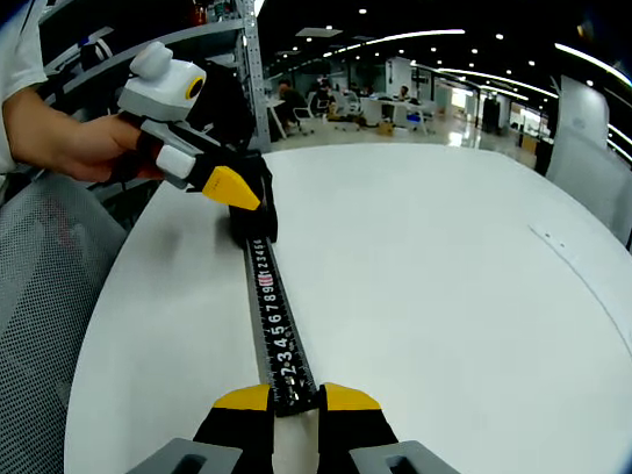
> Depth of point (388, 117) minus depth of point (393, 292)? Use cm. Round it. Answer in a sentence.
Seen from the camera, point (388, 117) lies further off than point (393, 292) by about 428 centimetres.
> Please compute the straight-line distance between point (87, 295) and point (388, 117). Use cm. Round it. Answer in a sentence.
Measured point to point, point (87, 295) and point (388, 117) are 527 centimetres apart.
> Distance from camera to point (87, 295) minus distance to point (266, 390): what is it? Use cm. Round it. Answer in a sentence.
The additional distance from the camera to point (87, 295), beyond point (266, 390), is 11 centimetres.
